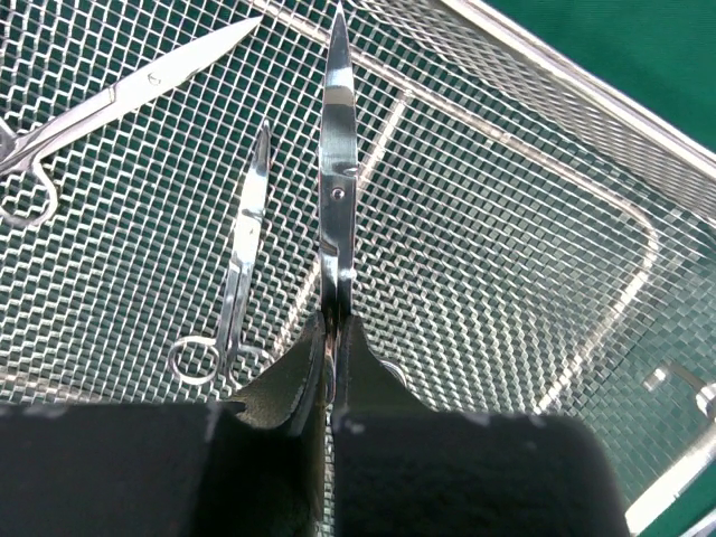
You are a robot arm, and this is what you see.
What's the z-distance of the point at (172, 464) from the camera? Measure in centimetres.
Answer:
3.0 centimetres
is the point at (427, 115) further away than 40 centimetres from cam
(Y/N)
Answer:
N
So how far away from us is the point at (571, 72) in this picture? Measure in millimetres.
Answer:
124 millimetres
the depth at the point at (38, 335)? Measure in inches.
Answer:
8.4 inches
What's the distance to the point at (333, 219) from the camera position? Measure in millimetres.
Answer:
128 millimetres
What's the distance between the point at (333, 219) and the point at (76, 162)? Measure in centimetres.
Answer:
12.8 centimetres
